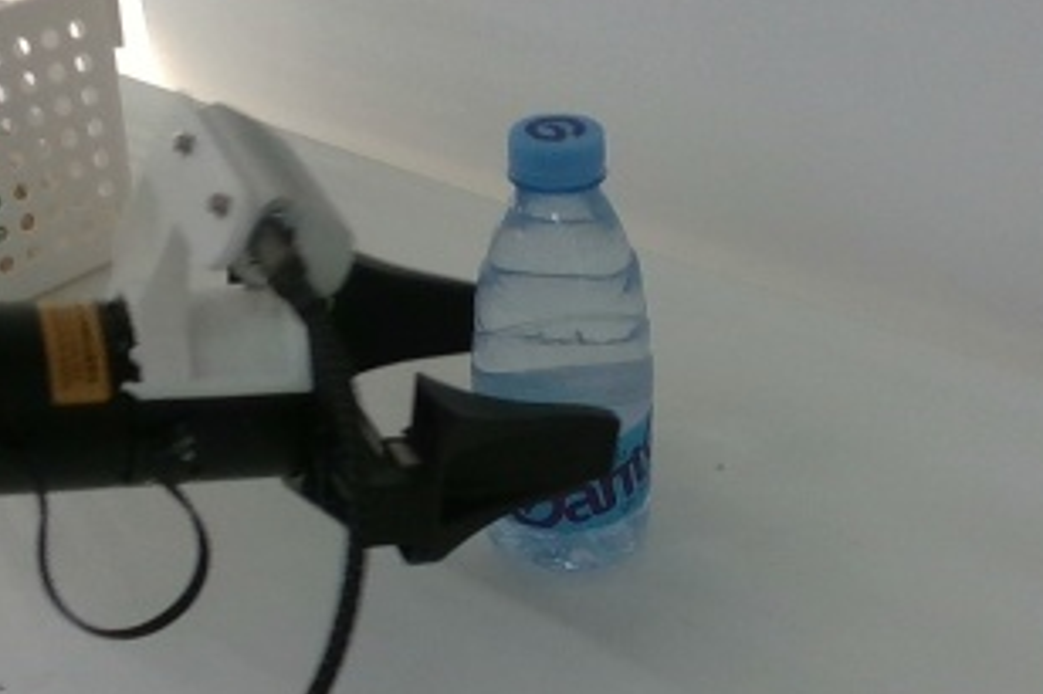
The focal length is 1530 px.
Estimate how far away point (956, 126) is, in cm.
70.4
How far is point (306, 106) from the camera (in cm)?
99.4
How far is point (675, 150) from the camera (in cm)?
80.8
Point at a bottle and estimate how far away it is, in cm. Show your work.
Position in the image: (563, 313)
Endpoints: (475, 343), (648, 343)
Size in pixels = 648 - 475 = 173 px
True size ≈ 5.9 cm
Depth = focal length × true size / size in pixels = 1530 × 5.9 / 173 = 52.2 cm
